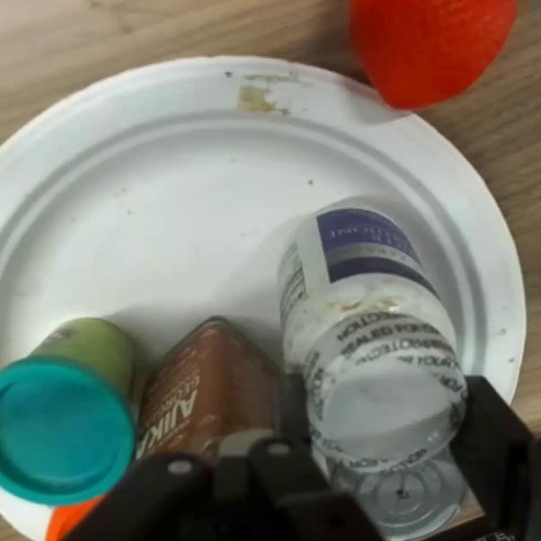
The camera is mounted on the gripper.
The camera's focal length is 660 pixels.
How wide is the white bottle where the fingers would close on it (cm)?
4.4
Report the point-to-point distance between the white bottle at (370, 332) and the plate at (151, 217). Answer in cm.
10.4
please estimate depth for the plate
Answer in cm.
23.2
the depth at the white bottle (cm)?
16.2
